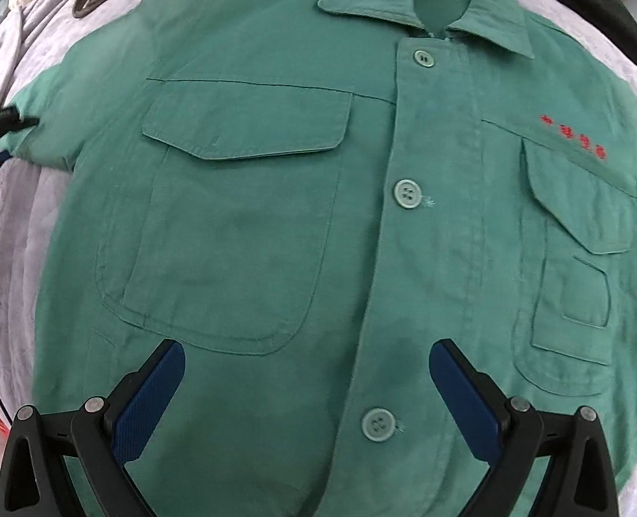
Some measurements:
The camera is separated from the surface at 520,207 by 11.9 centimetres.
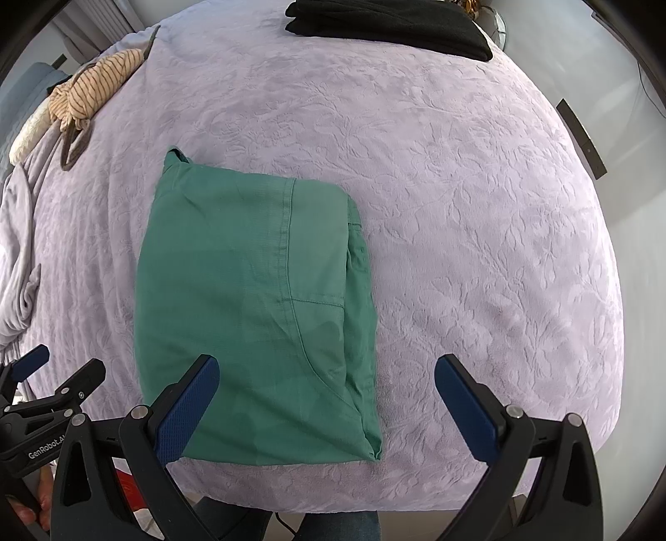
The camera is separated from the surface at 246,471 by 20.0 centimetres.
